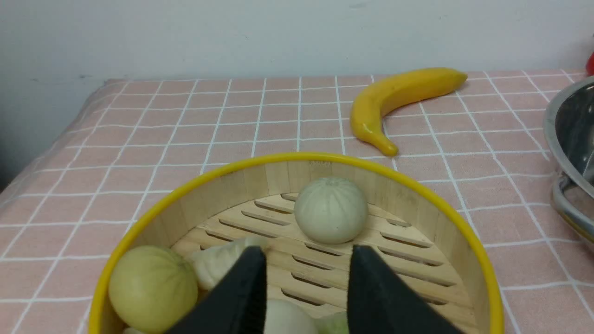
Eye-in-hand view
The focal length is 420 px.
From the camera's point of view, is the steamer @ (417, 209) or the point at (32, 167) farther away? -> point at (32, 167)
